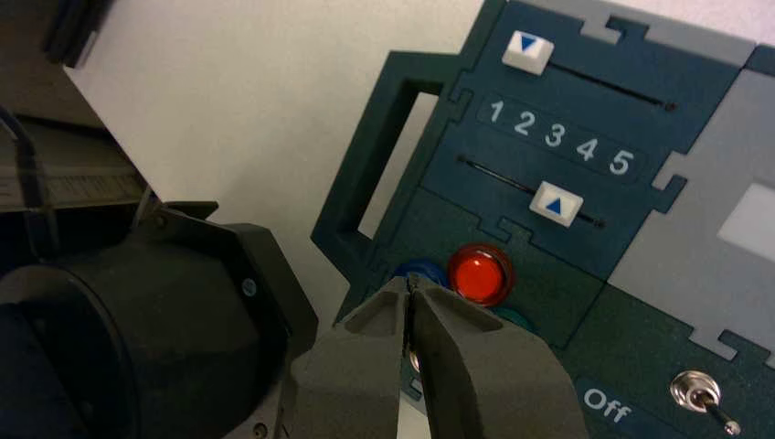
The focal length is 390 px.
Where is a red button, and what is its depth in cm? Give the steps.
Position in the image: (480, 269)
Opposite edges: (451, 258), (510, 287)
Size in the image = √((510 − 451)² + (287 − 258)²) = 66 px
True size ≈ 3.2 cm
Depth = focal length × true size ÷ size in the image = 390 × 3.2 ÷ 66 = 18.9 cm
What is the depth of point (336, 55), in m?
0.32
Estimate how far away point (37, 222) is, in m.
0.20
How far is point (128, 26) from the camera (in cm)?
41.3
